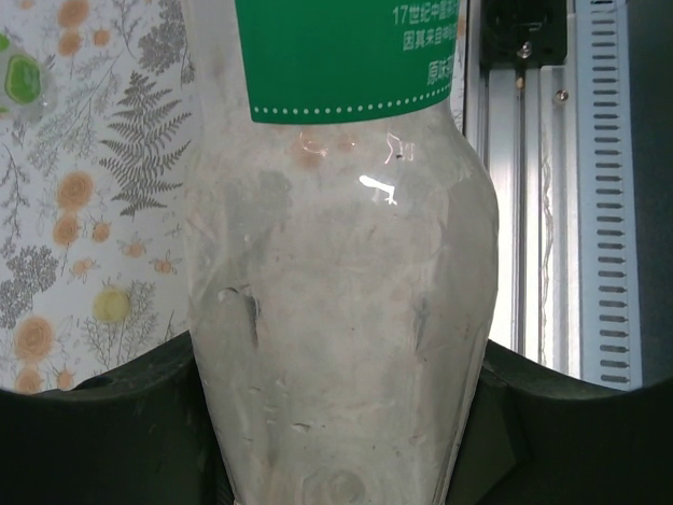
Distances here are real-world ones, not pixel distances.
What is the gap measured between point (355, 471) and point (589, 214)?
1.089ft

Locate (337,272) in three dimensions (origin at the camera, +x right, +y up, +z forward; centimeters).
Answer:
(0.0, -0.3, 6.3)

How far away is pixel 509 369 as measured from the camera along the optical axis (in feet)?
0.272

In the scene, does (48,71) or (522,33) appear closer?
(522,33)

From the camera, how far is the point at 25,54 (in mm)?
409

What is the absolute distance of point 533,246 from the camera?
13.18 inches

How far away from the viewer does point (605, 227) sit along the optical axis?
12.95 inches

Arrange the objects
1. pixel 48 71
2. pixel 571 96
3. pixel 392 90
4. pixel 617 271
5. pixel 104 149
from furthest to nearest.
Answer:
pixel 48 71 → pixel 104 149 → pixel 571 96 → pixel 617 271 → pixel 392 90

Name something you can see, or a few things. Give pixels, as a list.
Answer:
- clear bottle (337, 263)

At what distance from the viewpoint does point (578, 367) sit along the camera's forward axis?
31.2cm

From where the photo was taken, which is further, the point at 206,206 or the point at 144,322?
the point at 144,322

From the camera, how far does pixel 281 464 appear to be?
0.258 ft

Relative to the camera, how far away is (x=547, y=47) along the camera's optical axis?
35.9 cm

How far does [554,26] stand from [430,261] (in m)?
0.396

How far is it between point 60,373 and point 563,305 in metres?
0.434

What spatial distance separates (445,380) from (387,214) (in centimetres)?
3.2

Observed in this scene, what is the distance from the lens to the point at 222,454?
0.301 ft

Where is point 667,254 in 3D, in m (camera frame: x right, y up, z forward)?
(0.250, -0.002, 0.318)
